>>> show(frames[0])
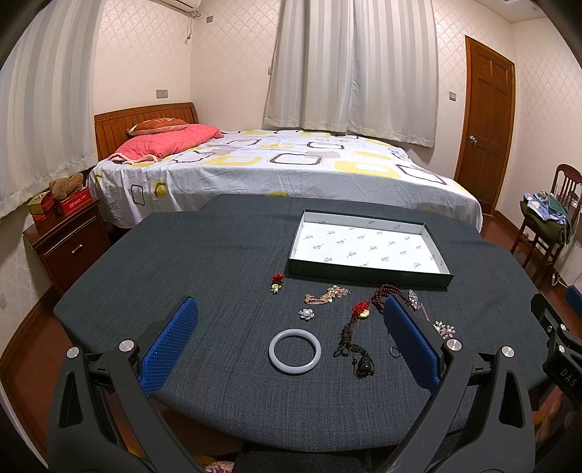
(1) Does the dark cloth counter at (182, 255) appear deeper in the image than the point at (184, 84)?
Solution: no
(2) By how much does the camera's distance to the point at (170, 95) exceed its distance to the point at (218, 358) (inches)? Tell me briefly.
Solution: By about 55.0 inches.
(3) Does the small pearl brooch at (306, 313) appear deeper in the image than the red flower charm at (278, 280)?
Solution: no
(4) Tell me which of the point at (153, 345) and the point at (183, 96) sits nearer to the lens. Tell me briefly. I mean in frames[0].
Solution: The point at (153, 345), it seems.
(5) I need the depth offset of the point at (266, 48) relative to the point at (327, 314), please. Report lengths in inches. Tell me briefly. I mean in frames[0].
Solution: 50.8 inches farther.
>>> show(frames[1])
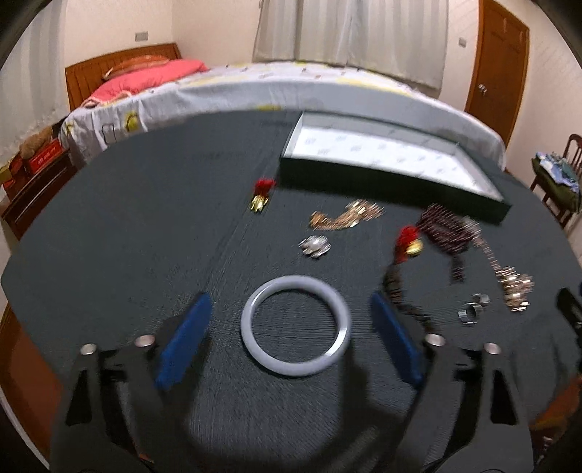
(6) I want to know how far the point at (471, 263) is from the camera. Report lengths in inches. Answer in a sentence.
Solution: I'd say 6.8 inches.
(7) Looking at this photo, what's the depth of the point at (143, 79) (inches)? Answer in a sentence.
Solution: It's 30.9 inches away.
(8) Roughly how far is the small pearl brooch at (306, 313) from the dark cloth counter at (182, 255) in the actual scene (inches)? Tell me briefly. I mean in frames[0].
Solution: Somewhere around 11.7 inches.
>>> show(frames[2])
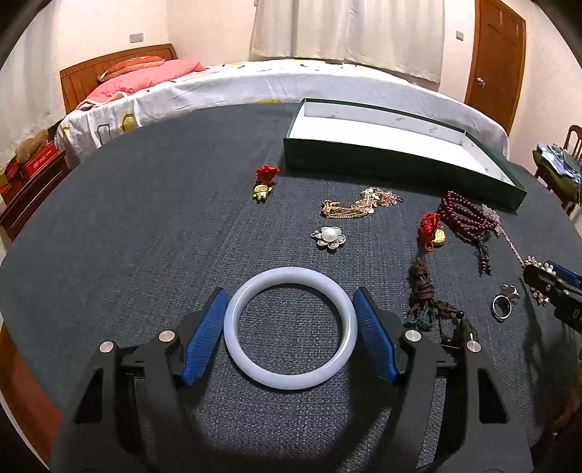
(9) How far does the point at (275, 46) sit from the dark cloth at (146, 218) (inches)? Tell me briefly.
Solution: Just about 78.2 inches.
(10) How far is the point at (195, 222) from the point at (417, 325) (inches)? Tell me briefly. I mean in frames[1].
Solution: ~7.8 inches
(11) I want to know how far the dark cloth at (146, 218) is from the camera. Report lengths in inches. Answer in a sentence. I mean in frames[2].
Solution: Its depth is about 6.8 inches.
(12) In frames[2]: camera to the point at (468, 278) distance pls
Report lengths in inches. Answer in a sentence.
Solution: It's 5.0 inches away.
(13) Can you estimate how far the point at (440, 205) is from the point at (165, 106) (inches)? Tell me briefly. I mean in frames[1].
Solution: ~32.6 inches
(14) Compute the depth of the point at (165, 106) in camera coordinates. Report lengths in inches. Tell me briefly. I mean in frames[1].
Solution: About 23.3 inches from the camera.
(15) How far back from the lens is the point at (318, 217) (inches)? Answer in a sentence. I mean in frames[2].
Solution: Its depth is about 6.8 inches.
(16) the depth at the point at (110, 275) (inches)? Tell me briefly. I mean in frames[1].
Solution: Around 6.0 inches.
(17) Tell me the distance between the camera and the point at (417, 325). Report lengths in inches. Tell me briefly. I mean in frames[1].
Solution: Around 3.0 inches.
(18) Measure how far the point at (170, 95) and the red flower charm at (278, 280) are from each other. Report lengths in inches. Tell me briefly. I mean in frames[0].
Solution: Around 88.4 inches, point to point.
